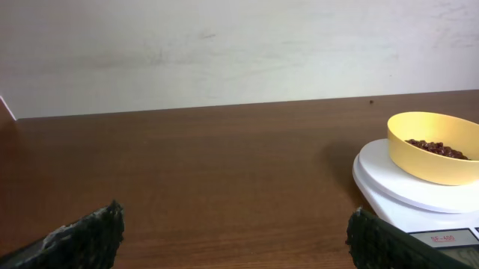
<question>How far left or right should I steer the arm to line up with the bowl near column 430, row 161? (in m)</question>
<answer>right: 0.211 meters</answer>
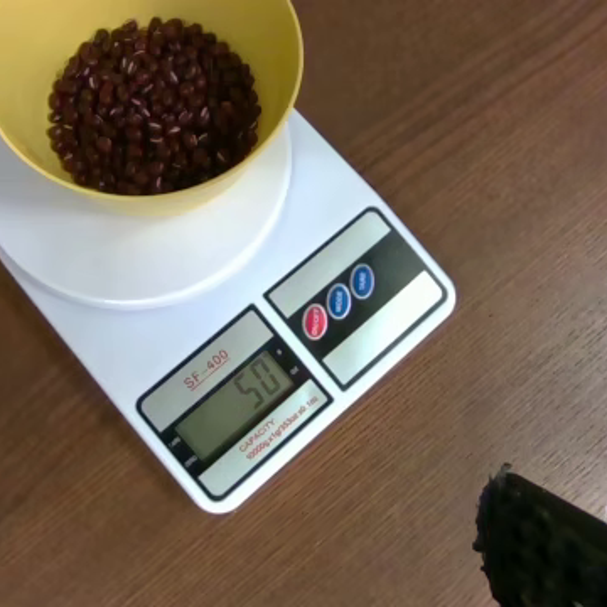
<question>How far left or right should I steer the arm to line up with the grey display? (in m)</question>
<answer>right: 0.004 meters</answer>
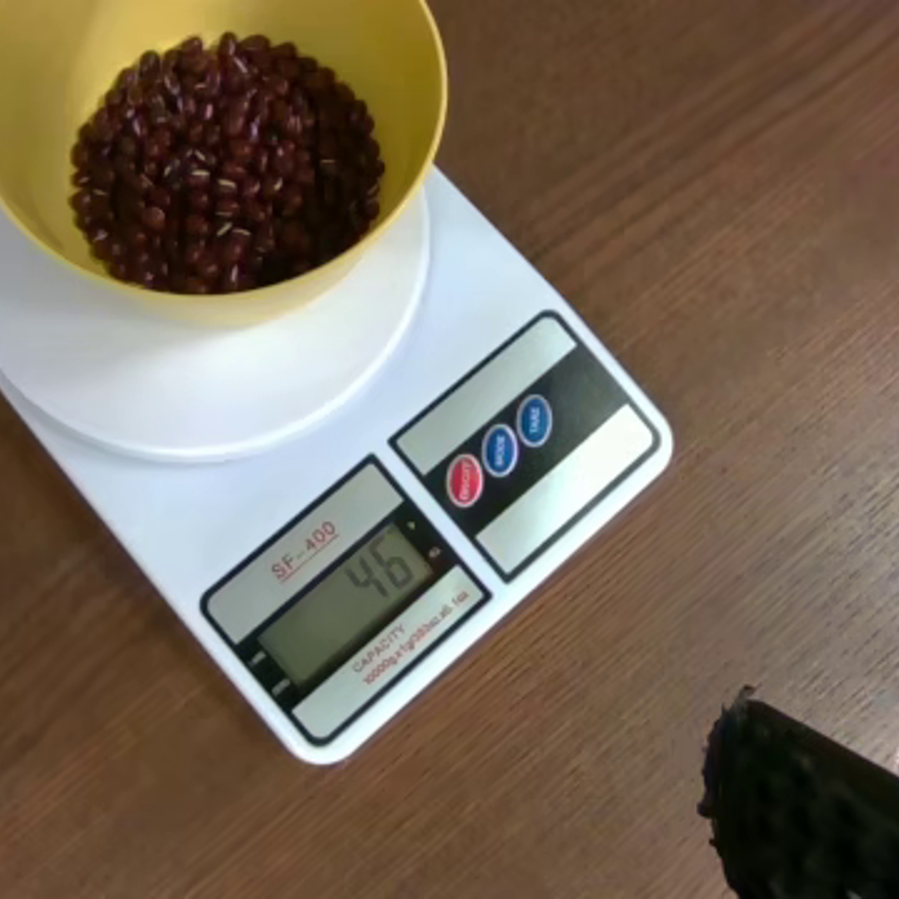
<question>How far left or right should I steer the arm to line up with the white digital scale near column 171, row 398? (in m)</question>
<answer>left: 0.050 meters</answer>
